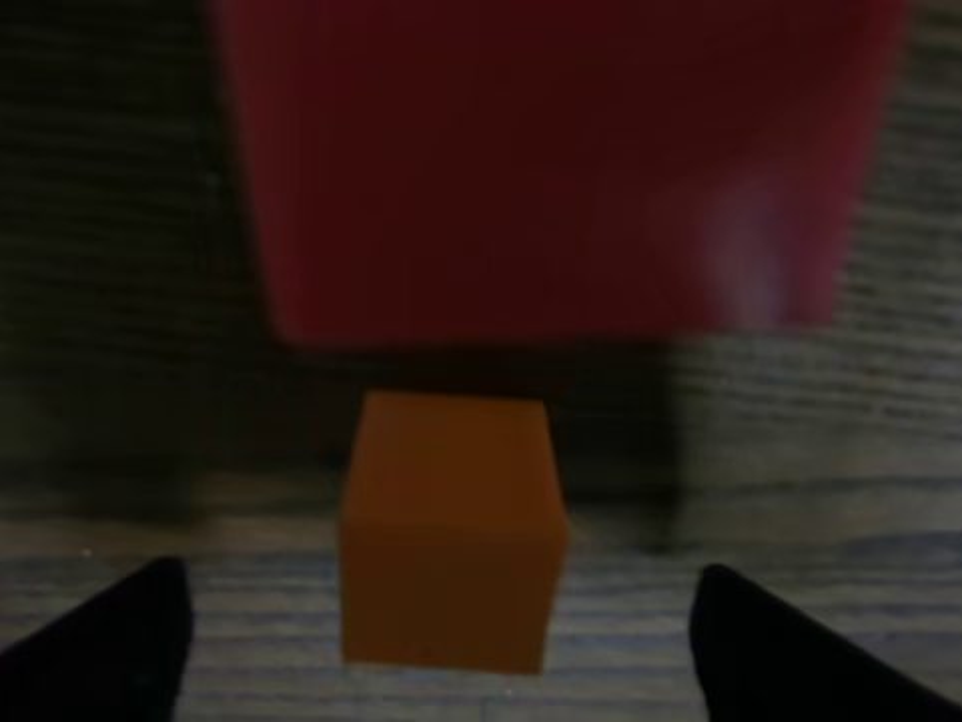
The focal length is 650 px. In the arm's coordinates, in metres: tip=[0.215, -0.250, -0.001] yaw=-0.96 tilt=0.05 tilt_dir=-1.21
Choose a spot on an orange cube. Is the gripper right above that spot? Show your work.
Orange cube: at (451, 532)
Going straight down, the gripper lands at: (435, 541)
Gap right in the image ≈ 0.003 m
Gap up in the image ≈ 0.027 m
Image right, in the arm's axes = (cos(yaw), sin(yaw)) = (cos(-0.96), sin(-0.96)) = (0.574, -0.819)
Image up, in the arm's axes = (-sin(yaw), cos(yaw)) = (0.819, 0.574)
Move = gap right × image right + gap up × image up = 0.003 × (0.574, -0.819) + 0.027 × (0.819, 0.574) = (0.024, 0.013) m
Target = tip + move = (0.215, -0.250) + (0.024, 0.013) = (0.239, -0.237) m
Distance to move = √(0.024² + 0.013²) = 0.027 m
Lined up (within 0.02 m)? 0.027 ≥ 0.02, so no
